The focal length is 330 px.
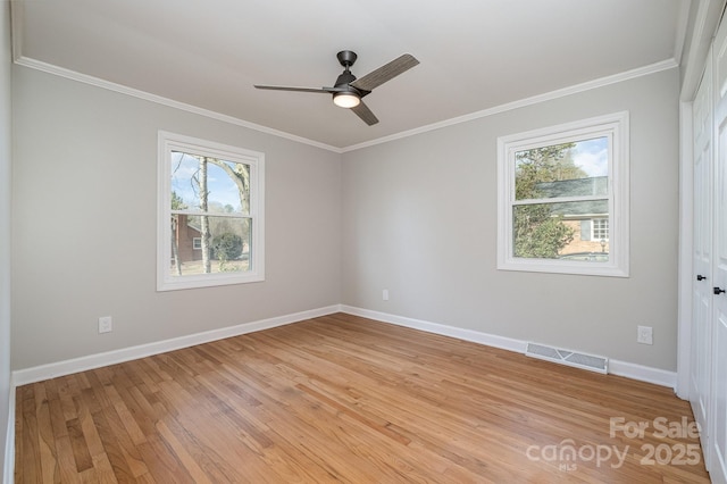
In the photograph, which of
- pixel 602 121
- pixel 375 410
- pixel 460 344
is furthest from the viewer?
pixel 460 344

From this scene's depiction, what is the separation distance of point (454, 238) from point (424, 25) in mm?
2289

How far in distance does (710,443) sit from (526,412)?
87 cm

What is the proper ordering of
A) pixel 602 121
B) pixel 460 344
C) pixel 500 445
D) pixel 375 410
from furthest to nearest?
pixel 460 344
pixel 602 121
pixel 375 410
pixel 500 445

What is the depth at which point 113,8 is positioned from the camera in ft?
6.72

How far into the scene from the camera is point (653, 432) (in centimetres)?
198

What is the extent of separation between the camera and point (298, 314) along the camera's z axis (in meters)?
4.59

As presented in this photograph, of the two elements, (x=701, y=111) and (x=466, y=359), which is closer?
(x=701, y=111)

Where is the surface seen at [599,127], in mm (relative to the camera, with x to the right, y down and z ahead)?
(2127, -1030, 2941)

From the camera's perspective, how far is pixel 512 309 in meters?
3.43

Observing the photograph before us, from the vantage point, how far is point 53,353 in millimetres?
2732

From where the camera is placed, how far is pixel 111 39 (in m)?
2.35

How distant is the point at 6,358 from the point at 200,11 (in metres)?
2.38

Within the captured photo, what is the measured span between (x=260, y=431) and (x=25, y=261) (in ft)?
7.81

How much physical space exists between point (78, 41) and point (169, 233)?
1.71m

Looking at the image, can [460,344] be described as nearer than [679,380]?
No

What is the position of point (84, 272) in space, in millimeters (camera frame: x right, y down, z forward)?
(-2466, 266, 2883)

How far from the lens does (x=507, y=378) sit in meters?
2.73

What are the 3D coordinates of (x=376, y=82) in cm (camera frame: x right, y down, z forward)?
(9, -110, 225)

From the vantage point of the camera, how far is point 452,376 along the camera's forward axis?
2785mm

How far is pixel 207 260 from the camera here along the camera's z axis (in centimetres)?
377

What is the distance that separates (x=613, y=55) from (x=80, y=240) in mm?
4658

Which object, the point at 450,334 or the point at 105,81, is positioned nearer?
the point at 105,81
